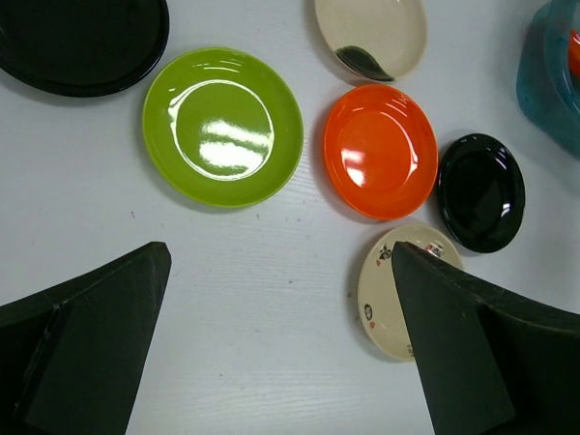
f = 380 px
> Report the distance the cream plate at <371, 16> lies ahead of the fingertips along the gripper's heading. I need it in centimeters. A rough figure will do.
Approx. 37 centimetres
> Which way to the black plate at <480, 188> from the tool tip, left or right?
Right
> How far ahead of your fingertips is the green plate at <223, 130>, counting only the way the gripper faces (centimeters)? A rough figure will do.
Approx. 20 centimetres
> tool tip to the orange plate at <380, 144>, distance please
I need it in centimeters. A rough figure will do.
Approx. 31 centimetres
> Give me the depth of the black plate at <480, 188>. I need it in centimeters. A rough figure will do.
Approx. 48 centimetres
